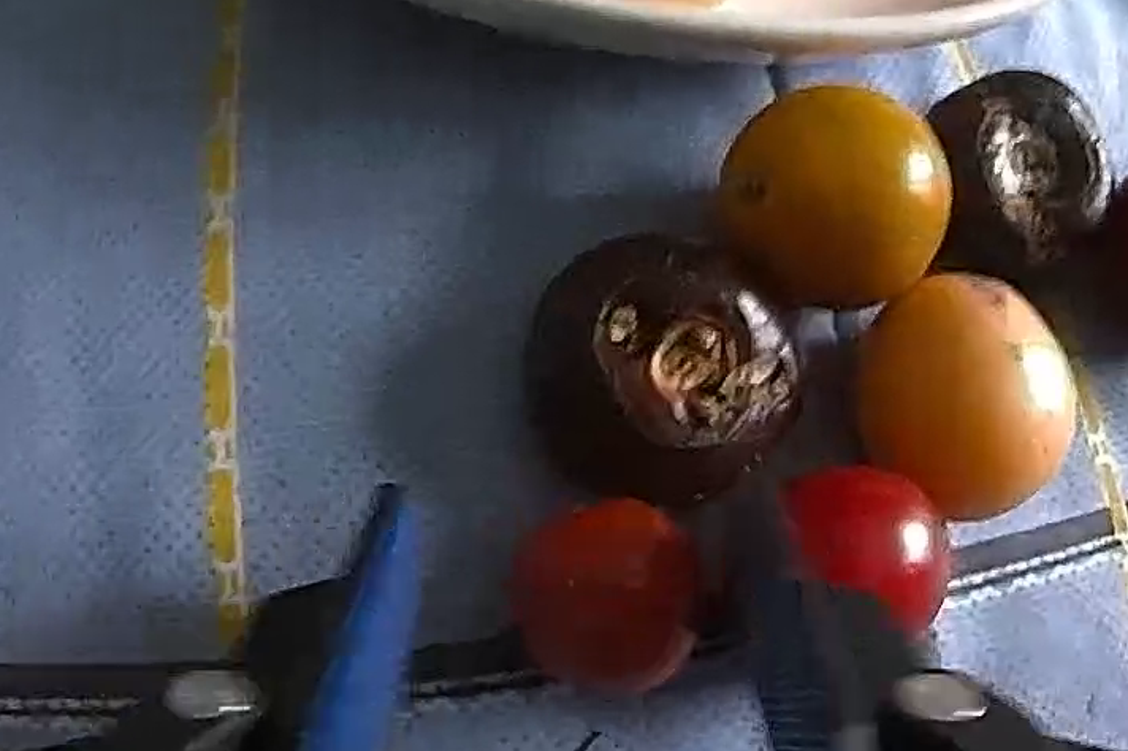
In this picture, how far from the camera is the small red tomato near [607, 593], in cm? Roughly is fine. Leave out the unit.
12
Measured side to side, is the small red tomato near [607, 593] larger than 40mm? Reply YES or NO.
NO
